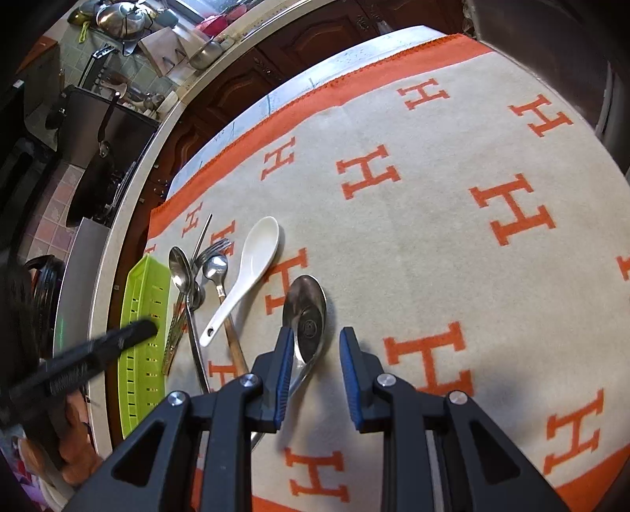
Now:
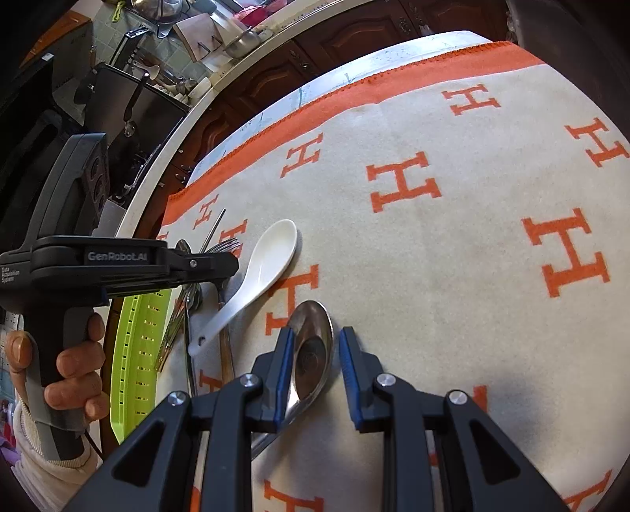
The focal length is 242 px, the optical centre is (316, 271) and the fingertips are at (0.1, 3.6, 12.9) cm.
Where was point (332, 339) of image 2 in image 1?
[325, 303]
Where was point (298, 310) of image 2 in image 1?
[294, 284]
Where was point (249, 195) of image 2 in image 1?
[233, 199]
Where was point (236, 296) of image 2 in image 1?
[235, 287]
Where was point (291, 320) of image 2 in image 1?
[288, 296]
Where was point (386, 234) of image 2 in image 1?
[358, 215]
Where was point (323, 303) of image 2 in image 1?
[314, 276]
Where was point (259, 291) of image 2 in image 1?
[253, 281]
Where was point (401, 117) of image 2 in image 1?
[363, 115]
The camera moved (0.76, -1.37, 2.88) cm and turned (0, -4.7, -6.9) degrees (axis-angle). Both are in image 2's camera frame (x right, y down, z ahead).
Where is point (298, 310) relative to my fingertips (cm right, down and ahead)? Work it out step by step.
Match in image 1: (294, 284)
Lens distortion: small
Corrected for the turn = (294, 284) rotated by (0, 4.7, 6.9) degrees = (312, 282)
Disparity in y = 282 - 310 = -28 px
Pixels from centre = 282 - 271 = 11 px
Depth = (focal length * move down - pixels from centre * move ahead) / disparity = (242 * (-1.37) - 11 * 2.88) / (-28) = (-331.54 - 31.68) / (-28) = -363.22 / (-28) = 13.0 cm
Right of the camera = (x - centre x) * depth / focal length = (298 - 316) * 13.0 / 242 = -1.0 cm
Down from the camera = (y - centre y) * depth / focal length = (310 - 271) * 13.0 / 242 = 2.1 cm
Offset = (right, down, depth) - fingertips = (-1.0, 2.1, 13.0) - (0.1, 3.6, 12.9) = (-1.1, -1.5, 0.1) cm
Would the fingertips close on that exact spot? maybe
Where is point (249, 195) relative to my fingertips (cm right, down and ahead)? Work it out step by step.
Match in image 1: (233, 199)
Lens distortion: too large to triangulate
Depth ≈ 24.8 cm
Right of the camera ≈ -7.3 cm
Down from the camera ≈ -8.2 cm
Offset = (right, down, depth) - fingertips = (-7.3, -8.2, 24.8) - (0.1, 3.6, 12.9) = (-7.4, -11.8, 11.9) cm
Would the fingertips close on that exact spot? no
